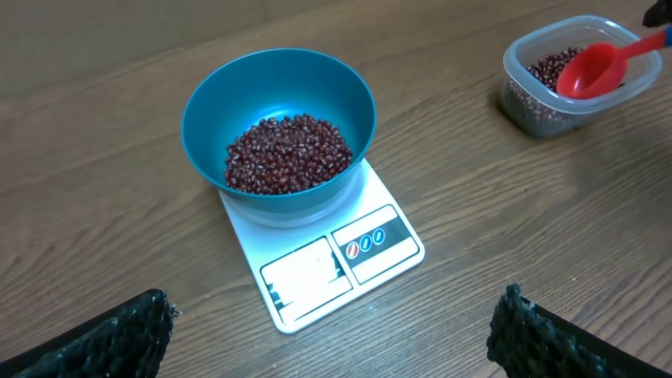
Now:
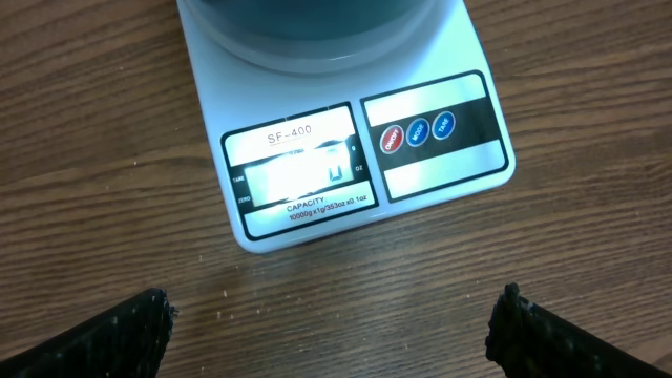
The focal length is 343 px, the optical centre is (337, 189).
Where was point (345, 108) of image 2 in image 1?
[324, 239]
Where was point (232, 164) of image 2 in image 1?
[268, 283]
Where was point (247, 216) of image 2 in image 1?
[280, 311]
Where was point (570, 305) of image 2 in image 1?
[483, 324]
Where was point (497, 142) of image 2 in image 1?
[410, 238]
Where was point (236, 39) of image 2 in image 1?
[261, 217]
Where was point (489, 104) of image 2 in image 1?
[400, 220]
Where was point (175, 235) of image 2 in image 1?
[238, 335]
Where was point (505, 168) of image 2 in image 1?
[419, 251]
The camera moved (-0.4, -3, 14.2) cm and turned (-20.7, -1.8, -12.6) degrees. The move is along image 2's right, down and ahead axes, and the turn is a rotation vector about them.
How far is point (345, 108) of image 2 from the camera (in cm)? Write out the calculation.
In image 1: (324, 239)
Lens distortion: small
Without the rotation = (324, 239) rotated by (20.7, 1.8, 12.6) degrees = (338, 112)
Parallax in x = 338 - 345 = -7 px, too small to triangulate
Estimated depth ≈ 17.5 cm
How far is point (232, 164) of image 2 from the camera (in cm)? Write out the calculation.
In image 1: (268, 283)
Lens distortion: small
Without the rotation = (268, 283) rotated by (20.7, 1.8, 12.6) degrees = (276, 142)
Parallax in x = 276 - 232 = 44 px
Pixels from centre = 276 - 337 = -61 px
Depth = (focal length · move right - pixels from centre · move ahead) / parallax = (343 · (-0.4) - (-61) · 14.2) / 44 = (-137.2 - (-866.2)) / 44 = 729 / 44 = 16.6 cm
